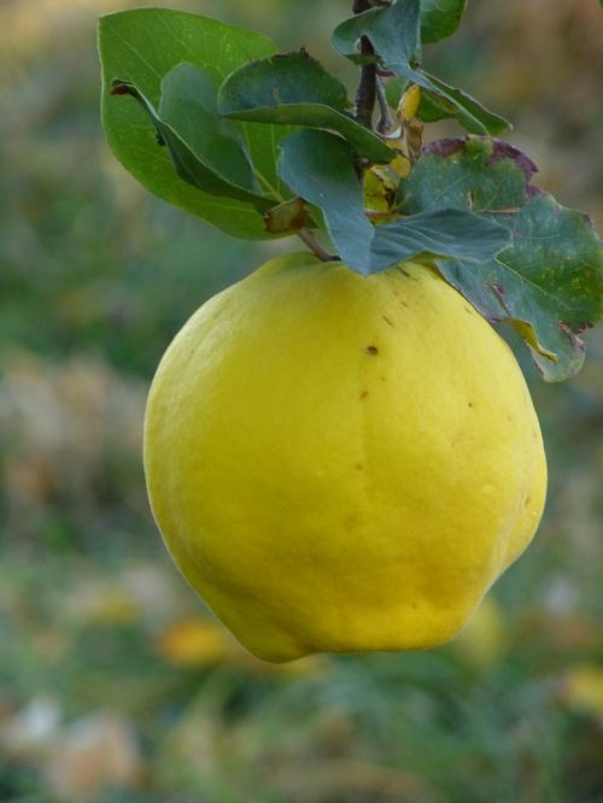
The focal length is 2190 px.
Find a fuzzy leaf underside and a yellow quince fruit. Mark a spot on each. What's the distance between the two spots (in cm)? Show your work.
Fuzzy leaf underside: pixel (352, 226), depth ~ 46.1 cm
Yellow quince fruit: pixel (340, 457), depth ~ 46.8 cm
Gap across the image ~ 4.9 cm
Depth gap = 46.8 - 46.1 = 0.7 cm
Total distance = sqrt(gap across the image**2 + depth gap**2) = sqrt(4.9**2 + 0.7**2) = 4.9 cm
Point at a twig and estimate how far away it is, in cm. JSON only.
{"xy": [382, 107], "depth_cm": 49.6}
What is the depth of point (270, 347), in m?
0.478
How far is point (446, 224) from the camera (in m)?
0.464
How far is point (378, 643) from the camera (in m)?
0.497
